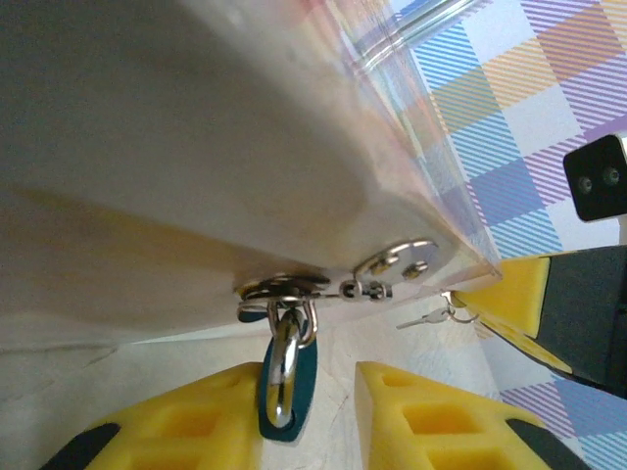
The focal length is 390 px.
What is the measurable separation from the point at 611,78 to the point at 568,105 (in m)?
0.06

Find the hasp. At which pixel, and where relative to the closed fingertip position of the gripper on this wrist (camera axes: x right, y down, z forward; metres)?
[294, 289], offset (-0.004, -0.024, -0.011)

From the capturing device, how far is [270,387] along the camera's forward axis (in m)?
0.07

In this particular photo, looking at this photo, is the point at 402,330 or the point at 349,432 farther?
the point at 402,330

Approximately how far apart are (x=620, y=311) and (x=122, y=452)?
19.6 centimetres

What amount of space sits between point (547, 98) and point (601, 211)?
516 millimetres

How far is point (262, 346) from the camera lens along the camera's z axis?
145 millimetres

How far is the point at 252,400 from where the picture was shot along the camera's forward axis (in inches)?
2.88

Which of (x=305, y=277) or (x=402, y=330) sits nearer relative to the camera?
(x=305, y=277)

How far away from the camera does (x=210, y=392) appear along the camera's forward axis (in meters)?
0.07

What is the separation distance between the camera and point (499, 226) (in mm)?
645

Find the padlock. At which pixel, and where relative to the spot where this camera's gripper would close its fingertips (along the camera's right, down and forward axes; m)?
(282, 372), offset (-0.006, -0.008, -0.018)

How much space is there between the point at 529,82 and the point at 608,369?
608mm

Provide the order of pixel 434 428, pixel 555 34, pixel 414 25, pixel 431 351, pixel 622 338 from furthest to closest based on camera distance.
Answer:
pixel 414 25 → pixel 555 34 → pixel 431 351 → pixel 622 338 → pixel 434 428

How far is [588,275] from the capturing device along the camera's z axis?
16.2 centimetres

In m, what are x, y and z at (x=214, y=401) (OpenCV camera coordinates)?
(-0.017, 0.031, 0.070)

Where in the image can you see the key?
(429,315)

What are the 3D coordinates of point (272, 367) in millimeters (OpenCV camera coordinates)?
(-7, 26, 76)

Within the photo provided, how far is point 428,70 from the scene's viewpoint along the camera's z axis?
0.70 meters

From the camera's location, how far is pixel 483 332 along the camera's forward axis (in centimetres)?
65.4
